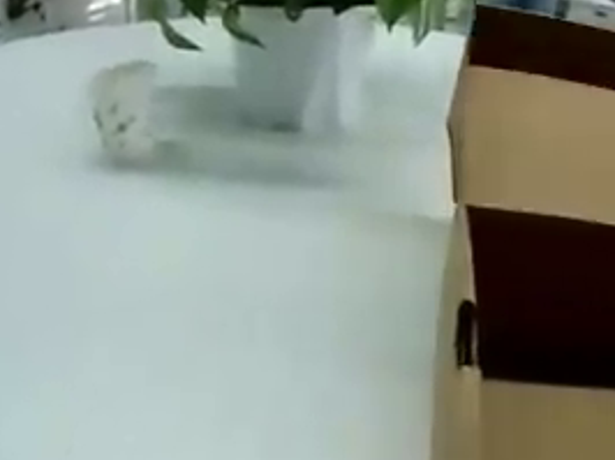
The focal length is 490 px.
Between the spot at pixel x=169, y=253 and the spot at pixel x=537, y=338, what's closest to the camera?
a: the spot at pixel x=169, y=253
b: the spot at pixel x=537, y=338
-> b
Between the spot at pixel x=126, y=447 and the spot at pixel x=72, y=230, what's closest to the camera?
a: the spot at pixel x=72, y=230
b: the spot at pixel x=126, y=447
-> b
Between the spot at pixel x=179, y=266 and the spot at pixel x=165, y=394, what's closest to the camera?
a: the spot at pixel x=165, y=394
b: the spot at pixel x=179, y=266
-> a
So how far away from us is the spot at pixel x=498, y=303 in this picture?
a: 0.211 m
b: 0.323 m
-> a
